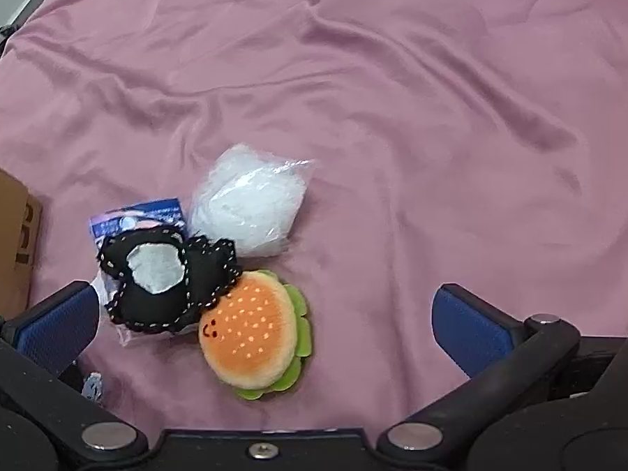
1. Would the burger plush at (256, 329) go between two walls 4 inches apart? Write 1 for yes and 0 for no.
1
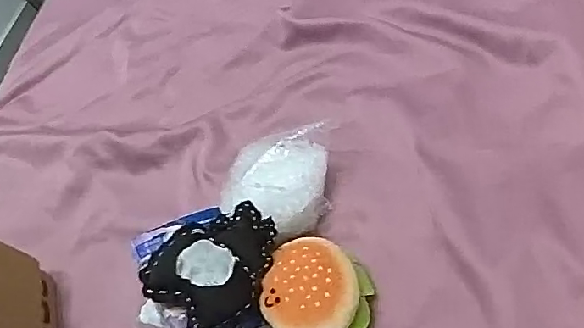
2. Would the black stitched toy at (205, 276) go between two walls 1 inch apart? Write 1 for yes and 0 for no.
0
